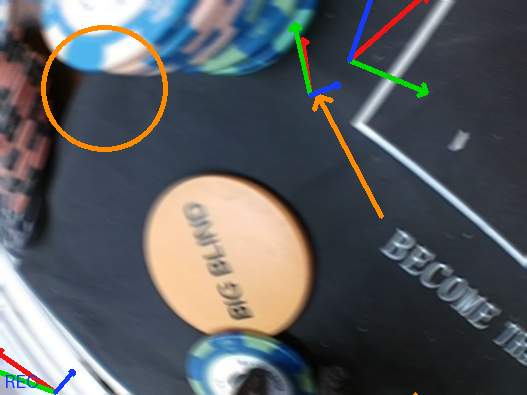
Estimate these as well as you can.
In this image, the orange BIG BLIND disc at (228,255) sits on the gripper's left.
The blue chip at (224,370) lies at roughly 4 inches from the camera.
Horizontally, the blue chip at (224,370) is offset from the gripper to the left.
